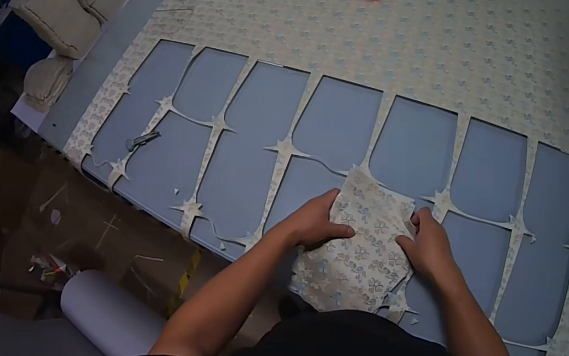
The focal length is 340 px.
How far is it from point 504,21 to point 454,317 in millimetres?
768

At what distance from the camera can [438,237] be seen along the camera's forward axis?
1.773 ft

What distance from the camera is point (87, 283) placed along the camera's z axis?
1448 millimetres

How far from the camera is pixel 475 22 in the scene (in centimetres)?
74.4

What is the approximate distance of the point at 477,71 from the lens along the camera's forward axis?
0.701m

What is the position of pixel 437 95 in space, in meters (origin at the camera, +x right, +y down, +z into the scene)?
(0.359, -0.176, 0.710)

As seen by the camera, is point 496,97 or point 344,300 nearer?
point 344,300

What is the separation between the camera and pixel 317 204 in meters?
0.594

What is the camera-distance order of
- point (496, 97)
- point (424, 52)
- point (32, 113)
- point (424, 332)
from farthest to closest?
point (32, 113), point (424, 52), point (496, 97), point (424, 332)

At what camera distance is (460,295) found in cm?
45.8

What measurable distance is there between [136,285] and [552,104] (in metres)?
1.952

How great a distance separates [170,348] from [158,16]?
102.9cm

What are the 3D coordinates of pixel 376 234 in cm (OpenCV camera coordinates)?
(17.6, 11.2, 62.4)

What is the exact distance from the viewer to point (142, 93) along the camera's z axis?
898mm

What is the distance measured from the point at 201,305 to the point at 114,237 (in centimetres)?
163.6

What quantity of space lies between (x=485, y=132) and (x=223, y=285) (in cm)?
61.9

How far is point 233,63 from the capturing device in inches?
33.72

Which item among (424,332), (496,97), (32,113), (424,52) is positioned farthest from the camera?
(32,113)

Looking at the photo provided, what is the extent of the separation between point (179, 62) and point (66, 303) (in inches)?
51.48

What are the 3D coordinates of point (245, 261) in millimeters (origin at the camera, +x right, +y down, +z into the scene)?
(-56, 128, 499)

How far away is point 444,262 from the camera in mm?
509

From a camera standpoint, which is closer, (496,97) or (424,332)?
(424,332)
